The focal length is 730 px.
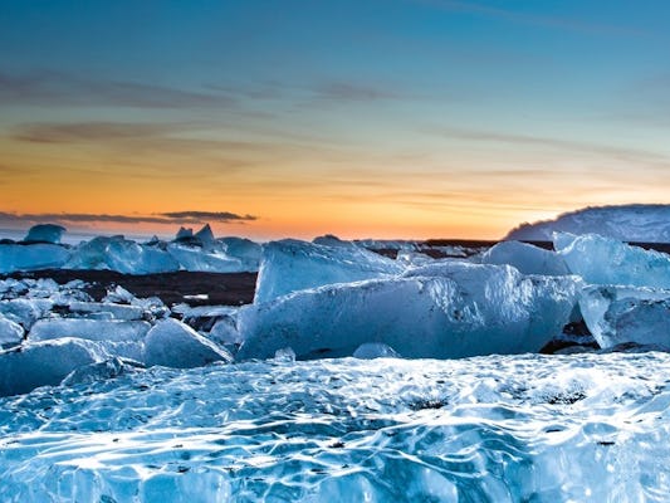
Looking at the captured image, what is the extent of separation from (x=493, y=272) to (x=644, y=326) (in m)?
0.95

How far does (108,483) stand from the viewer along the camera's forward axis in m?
1.55

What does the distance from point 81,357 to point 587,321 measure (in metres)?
2.63

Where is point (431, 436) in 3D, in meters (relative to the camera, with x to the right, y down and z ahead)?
(0.22, 0.42, 1.63)

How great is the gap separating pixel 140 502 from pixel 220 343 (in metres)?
2.99

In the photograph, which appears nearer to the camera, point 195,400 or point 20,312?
point 195,400

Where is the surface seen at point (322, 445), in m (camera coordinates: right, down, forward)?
(-0.02, 0.44, 1.66)

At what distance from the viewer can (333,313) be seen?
157 inches

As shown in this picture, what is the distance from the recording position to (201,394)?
2.24m

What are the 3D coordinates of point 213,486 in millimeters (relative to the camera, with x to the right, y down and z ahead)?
(-241, 476, 1531)

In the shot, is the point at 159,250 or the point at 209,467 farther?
the point at 159,250

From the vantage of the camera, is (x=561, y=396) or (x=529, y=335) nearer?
(x=561, y=396)

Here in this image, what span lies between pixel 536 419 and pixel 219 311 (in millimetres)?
5632

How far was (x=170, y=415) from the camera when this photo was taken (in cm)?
207

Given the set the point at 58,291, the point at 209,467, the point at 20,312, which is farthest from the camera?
the point at 58,291

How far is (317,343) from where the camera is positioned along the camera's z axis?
401cm

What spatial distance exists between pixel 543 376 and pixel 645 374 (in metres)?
0.33

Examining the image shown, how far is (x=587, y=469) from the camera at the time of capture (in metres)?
1.46

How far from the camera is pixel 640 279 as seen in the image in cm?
558

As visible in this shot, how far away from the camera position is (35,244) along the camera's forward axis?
50.4 feet

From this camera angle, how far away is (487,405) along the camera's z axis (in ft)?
6.13

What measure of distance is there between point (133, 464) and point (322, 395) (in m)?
0.70

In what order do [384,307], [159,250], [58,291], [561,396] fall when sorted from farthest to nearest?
[159,250] > [58,291] > [384,307] > [561,396]
